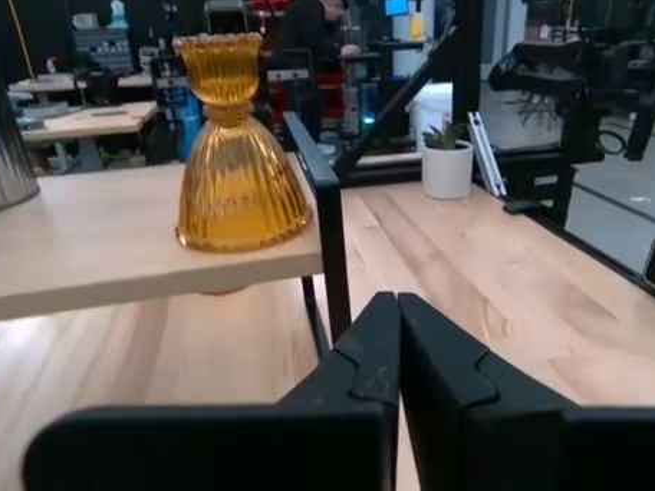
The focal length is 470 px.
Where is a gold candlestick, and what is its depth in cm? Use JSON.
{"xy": [244, 210], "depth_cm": 21.1}
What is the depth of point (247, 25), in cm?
53.1
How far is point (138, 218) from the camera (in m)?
0.259
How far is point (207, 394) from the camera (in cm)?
33.6
